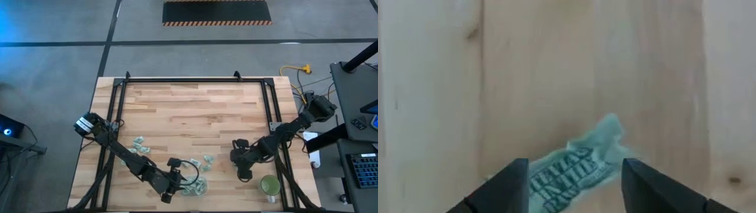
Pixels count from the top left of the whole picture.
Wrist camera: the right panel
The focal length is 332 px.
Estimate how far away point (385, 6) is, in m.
0.141
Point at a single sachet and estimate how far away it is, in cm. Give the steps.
Pixel: (574, 175)
Edges: (558, 149), (585, 191)
Apparent size = sqrt((585 - 558)^2 + (191 - 149)^2) = 50 px
Real size: about 1.8 cm
Depth = focal length * real size / apparent size = 332 * 1.8 / 50 = 12.0 cm
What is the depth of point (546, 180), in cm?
12.3
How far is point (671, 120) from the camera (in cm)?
12.8
